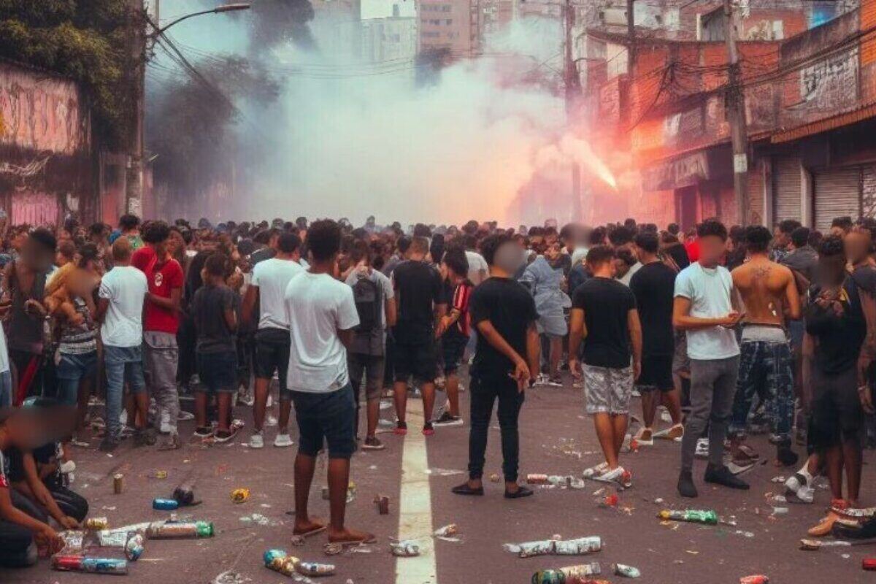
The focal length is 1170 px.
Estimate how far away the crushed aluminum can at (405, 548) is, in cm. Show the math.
Edge pixels: (390, 549), (419, 548)
True span ≈ 16.8 cm
Span in the image = √((419 − 390)² + (549 − 548)²) = 29 px
Depth = focal length × true span / span in the image = 1170 × 16.8 / 29 = 677.8 cm
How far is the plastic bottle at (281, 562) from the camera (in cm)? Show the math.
Edge pixels: (263, 558), (299, 573)
True span ≈ 21.6 cm
Span in the image = √((299 − 263)² + (573 − 558)²) = 39 px
Depth = focal length × true span / span in the image = 1170 × 21.6 / 39 = 648.0 cm
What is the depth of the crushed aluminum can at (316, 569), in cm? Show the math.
Edge pixels: (297, 568), (335, 571)
True span ≈ 20.8 cm
Span in the image = √((335 − 297)² + (571 − 568)²) = 38 px
Depth = focal length × true span / span in the image = 1170 × 20.8 / 38 = 640.4 cm
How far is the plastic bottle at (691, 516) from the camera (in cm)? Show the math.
Edge pixels: (658, 513), (718, 519)
True span ≈ 39.4 cm
Span in the image = √((718 − 658)² + (519 − 513)²) = 60 px
Depth = focal length × true span / span in the image = 1170 × 39.4 / 60 = 768.3 cm
